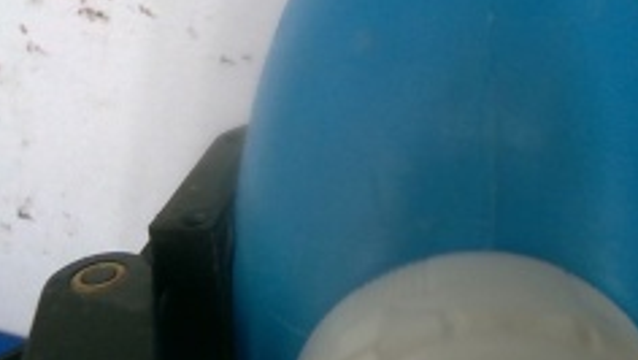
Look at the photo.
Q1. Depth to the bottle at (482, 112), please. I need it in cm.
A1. 6.6 cm.

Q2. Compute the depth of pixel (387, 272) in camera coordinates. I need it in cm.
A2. 6.6 cm.

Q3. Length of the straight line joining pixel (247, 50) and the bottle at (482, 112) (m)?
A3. 0.234 m.

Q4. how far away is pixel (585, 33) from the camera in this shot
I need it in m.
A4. 0.067 m.

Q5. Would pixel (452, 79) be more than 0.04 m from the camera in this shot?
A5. Yes.

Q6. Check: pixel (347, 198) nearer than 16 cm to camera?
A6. Yes.

